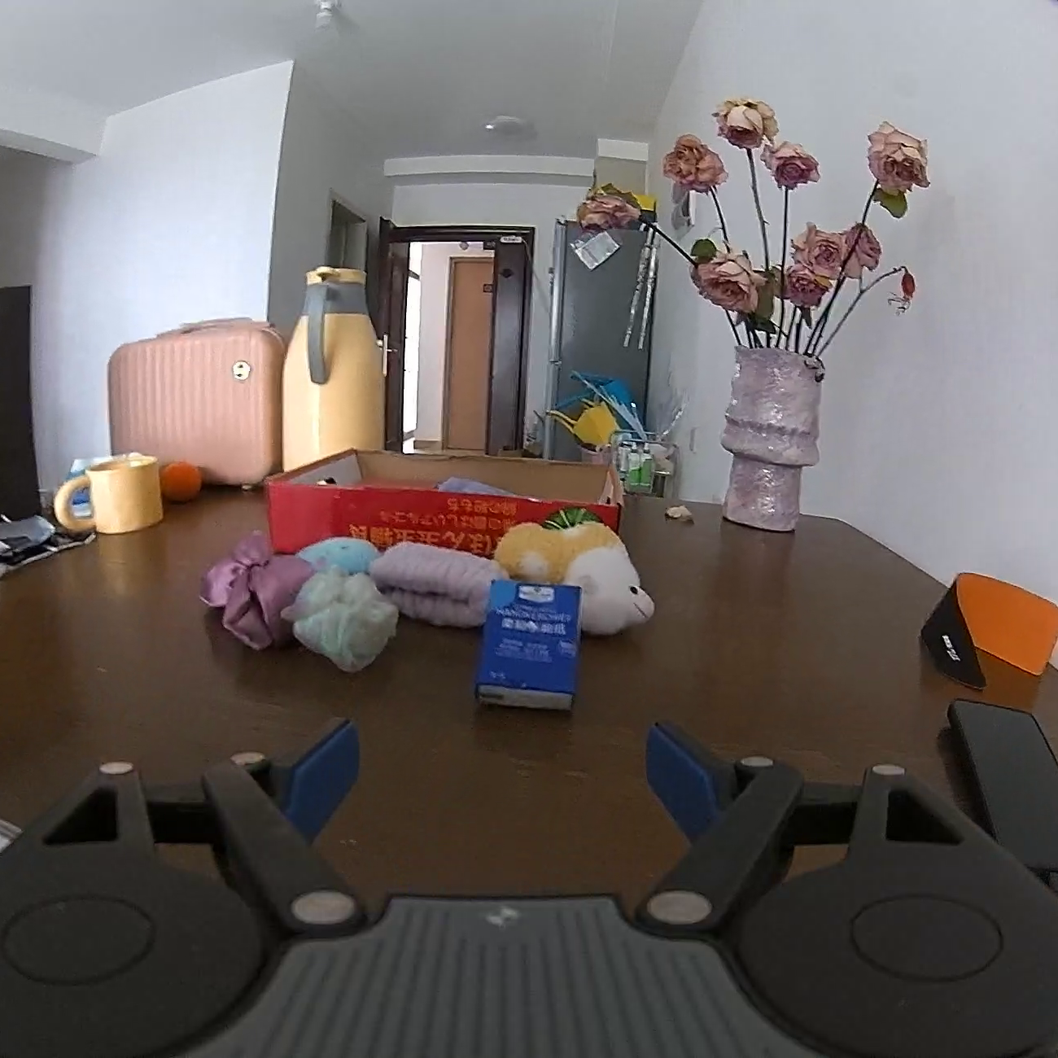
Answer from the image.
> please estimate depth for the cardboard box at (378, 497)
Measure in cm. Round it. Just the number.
53
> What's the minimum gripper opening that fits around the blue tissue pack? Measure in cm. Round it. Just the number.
5
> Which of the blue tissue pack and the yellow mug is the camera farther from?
yellow mug
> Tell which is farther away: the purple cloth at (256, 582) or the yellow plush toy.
yellow plush toy
